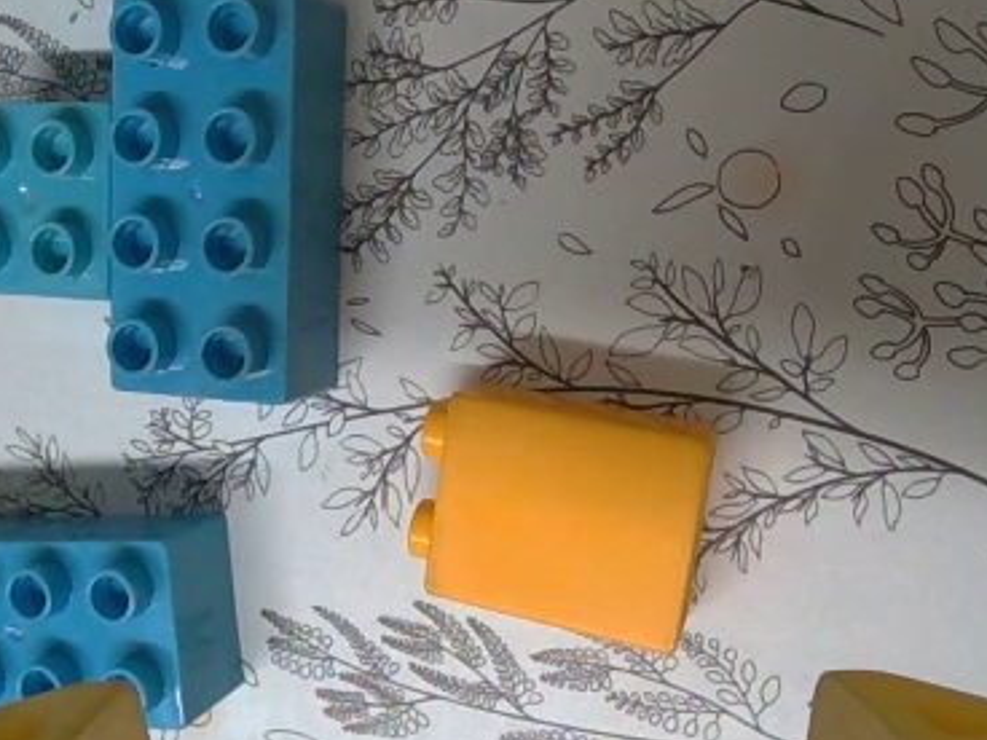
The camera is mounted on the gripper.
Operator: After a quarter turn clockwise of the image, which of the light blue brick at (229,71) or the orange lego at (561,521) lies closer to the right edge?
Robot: the light blue brick
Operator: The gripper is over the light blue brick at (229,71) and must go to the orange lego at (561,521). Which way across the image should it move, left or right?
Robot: right
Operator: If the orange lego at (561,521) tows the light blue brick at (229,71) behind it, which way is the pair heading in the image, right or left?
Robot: right
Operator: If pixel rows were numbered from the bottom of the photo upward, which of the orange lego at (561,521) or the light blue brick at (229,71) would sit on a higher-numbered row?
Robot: the light blue brick
